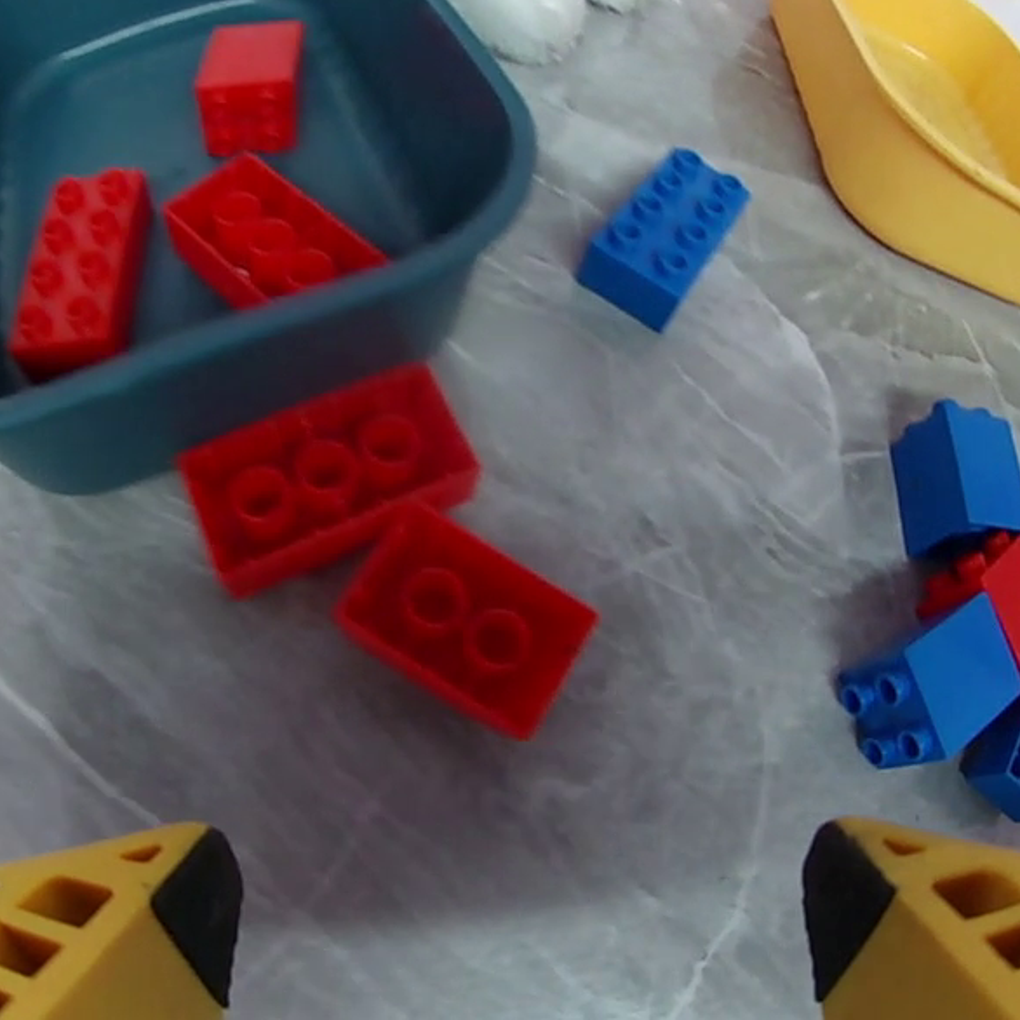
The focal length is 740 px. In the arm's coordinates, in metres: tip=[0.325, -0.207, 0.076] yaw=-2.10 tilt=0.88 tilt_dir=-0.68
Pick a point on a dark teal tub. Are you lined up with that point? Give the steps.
Dark teal tub: at (112, 436)
Spot straight below the gripper: (475, 836)
Error right in the image ≈ -0.082 m
Error up in the image ≈ 0.073 m
Image right, in the arm's axes = (cos(yaw), sin(yaw)) = (cos(-2.10), sin(-2.10)) = (-0.505, -0.863)
Image up, in the arm's axes = (-sin(yaw), cos(yaw)) = (0.863, -0.505)
Move = error right × image right + error up × image up = -0.082 × (-0.505, -0.863) + 0.073 × (0.863, -0.505) = (0.104, 0.034) m
Target = tip + move = (0.325, -0.207) + (0.104, 0.034) = (0.429, -0.173) m
Length of the move = √(0.104² + 0.034²) = 0.109 m
Lined up (within 0.02 m)? 0.109 ≥ 0.02, so no
